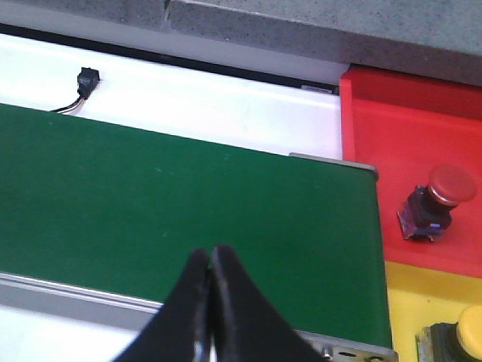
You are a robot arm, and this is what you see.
(1) If only the right half of the picture were blacked out, would the domed red button at [454, 186] be mostly blacked out too?
Solution: yes
(2) Taking the gripper as zero, is the yellow button at [469, 324]'s sideways error toward the camera's right or left?
Solution: right
